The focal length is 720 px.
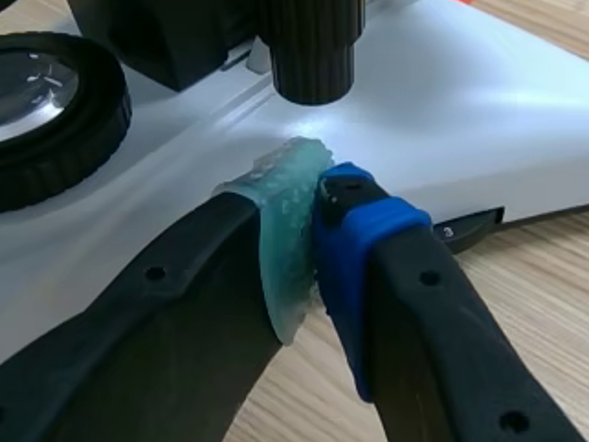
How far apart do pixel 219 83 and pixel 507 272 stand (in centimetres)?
11.9

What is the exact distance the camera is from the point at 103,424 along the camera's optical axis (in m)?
0.08

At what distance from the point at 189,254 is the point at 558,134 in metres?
0.17

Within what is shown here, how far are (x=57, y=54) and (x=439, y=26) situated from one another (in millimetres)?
129

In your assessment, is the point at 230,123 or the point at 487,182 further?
the point at 487,182

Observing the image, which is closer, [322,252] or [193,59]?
[322,252]

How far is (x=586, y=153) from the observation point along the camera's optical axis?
0.24 m

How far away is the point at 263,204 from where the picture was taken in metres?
0.11

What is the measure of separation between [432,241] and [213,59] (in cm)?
13.4

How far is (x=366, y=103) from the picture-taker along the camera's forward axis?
232 mm

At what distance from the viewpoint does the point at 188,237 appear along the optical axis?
0.10m

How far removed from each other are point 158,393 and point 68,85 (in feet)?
0.44

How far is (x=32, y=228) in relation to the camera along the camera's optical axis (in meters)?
0.19

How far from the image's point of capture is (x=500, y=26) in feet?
0.85

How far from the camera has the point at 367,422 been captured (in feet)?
0.72

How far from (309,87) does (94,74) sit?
0.208 feet

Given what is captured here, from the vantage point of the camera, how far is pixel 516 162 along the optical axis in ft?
0.77

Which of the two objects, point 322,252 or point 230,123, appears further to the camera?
point 230,123

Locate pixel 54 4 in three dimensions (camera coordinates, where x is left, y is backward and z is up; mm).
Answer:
(128, -393, 116)

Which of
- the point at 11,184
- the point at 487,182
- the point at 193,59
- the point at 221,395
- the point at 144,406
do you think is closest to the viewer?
the point at 144,406

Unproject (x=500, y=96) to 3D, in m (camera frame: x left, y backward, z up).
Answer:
(-0.070, -0.238, 0.043)

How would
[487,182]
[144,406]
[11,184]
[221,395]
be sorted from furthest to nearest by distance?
[487,182], [11,184], [221,395], [144,406]

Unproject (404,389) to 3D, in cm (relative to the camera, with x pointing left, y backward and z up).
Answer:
(-1.4, -8.8, -2.1)
